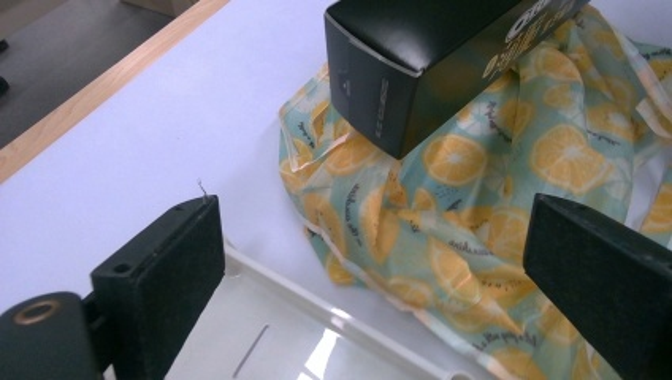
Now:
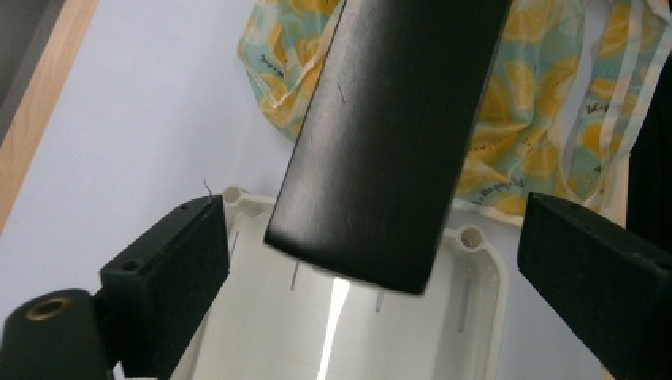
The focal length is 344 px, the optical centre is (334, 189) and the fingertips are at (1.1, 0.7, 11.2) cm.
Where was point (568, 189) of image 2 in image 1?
[592, 367]
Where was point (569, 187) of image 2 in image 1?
[593, 366]
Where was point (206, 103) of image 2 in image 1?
[232, 149]
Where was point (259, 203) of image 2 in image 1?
[240, 263]
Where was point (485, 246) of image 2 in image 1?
out of view
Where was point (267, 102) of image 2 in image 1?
[288, 164]
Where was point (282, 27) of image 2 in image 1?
[329, 105]
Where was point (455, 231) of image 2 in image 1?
[444, 373]
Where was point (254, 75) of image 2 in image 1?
[286, 136]
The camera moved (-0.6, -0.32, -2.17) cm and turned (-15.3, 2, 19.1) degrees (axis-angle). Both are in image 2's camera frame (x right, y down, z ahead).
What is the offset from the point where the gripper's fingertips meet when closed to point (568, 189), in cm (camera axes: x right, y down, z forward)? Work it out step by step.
Same point in image 1: (592, 367)
Lens distortion: small
Without the rotation = (592, 367) rotated by (15.3, -2, -19.1) degrees = (584, 180)
Shift in x = 584 − 568 = 16 px
Pixels from centre = 584 − 334 = 250 px
Depth = (focal length × move right − pixels from centre × move ahead) / shift = (344 × (-0.6) − 250 × (-2.17)) / 16 = (-206.4 − (-542.5)) / 16 = 336.1 / 16 = 21.0 cm
Right of the camera = (x − centre x) × depth / focal length = (568 − 334) × 21.0 / 344 = 14.3 cm
Down from the camera = (y − centre y) × depth / focal length = (189 − 189) × 21.0 / 344 = 0.0 cm
Offset = (right, down, depth) − fingertips = (14.3, 0.0, 21.0) − (1.1, 0.7, 11.2) = (13.2, -0.7, 9.8) cm
Between the fingers? no
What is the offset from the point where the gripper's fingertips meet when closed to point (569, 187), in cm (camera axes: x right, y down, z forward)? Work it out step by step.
Same point in image 1: (593, 366)
Lens distortion: small
Without the rotation = (593, 366) rotated by (15.3, -2, -19.1) degrees = (585, 179)
Shift in x = 585 − 569 = 16 px
Pixels from centre = 585 − 334 = 251 px
Depth = (focal length × move right − pixels from centre × move ahead) / shift = (344 × (-0.6) − 251 × (-2.17)) / 16 = (-206.4 − (-544.67)) / 16 = 338.27 / 16 = 21.1 cm
Right of the camera ≈ 14.6 cm
Down from the camera ≈ -0.1 cm
Offset = (right, down, depth) − fingertips = (14.6, -0.1, 21.1) − (1.1, 0.7, 11.2) = (13.5, -0.8, 9.9) cm
Between the fingers? no
